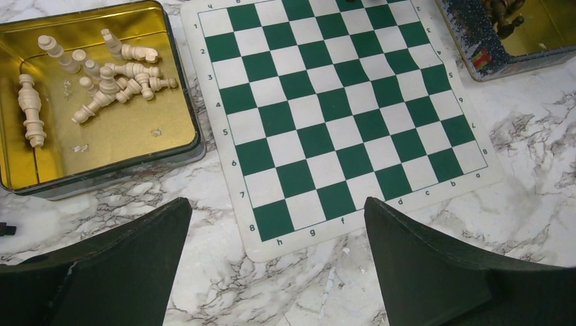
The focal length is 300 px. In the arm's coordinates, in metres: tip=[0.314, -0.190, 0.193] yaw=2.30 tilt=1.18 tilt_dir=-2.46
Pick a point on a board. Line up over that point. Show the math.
Board: pixel (344, 122)
Spot straight below the gripper: (263, 232)
Gap right in the picture ≈ 0.095 m
Gap up in the picture ≈ 0.131 m
Picture right, in the arm's axes = (cos(yaw), sin(yaw)) = (cos(2.30), sin(2.30)) = (-0.666, 0.746)
Picture up, in the arm's axes = (-sin(yaw), cos(yaw)) = (-0.746, -0.666)
Move = gap right * picture right + gap up * picture up = 0.095 * (-0.666, 0.746) + 0.131 * (-0.746, -0.666) = (-0.161, -0.016) m
New position = tip + move = (0.314, -0.190) + (-0.161, -0.016) = (0.153, -0.206) m
Length of the move = sqrt((-0.161)^2 + (-0.016)^2) = 0.162 m
Already lined up (within 0.02 m)? 0.162 >= 0.02, so no
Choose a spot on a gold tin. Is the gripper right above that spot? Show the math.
Gold tin: pixel (140, 137)
Spot straight below the gripper: (263, 232)
Gap right in the picture ≈ -0.137 m
Gap up in the picture ≈ 0.100 m
Picture right, in the arm's axes = (cos(yaw), sin(yaw)) = (cos(2.30), sin(2.30)) = (-0.666, 0.746)
Picture up, in the arm's axes = (-sin(yaw), cos(yaw)) = (-0.746, -0.666)
Move = gap right * picture right + gap up * picture up = -0.137 * (-0.666, 0.746) + 0.100 * (-0.746, -0.666) = (0.017, -0.169) m
New position = tip + move = (0.314, -0.190) + (0.017, -0.169) = (0.331, -0.359) m
Length of the move = sqrt(0.017^2 + (-0.169)^2) = 0.170 m
Lined up (within 0.02 m)? 0.170 >= 0.02, so no
